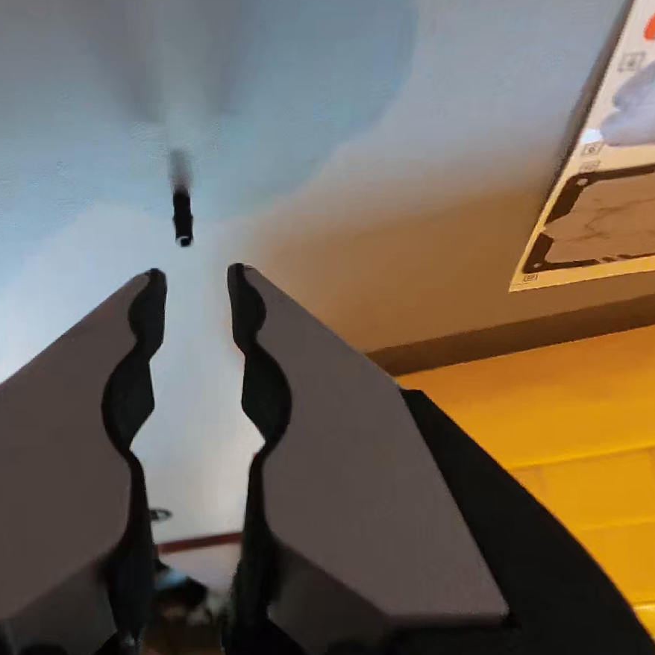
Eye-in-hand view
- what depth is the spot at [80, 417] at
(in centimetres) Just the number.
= 8.5
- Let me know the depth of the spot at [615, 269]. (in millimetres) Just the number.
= 238
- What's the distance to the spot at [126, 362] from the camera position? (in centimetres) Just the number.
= 9.7
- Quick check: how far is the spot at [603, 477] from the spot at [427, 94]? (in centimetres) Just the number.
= 16.1
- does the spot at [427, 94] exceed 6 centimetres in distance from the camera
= yes
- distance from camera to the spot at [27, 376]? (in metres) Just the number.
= 0.091
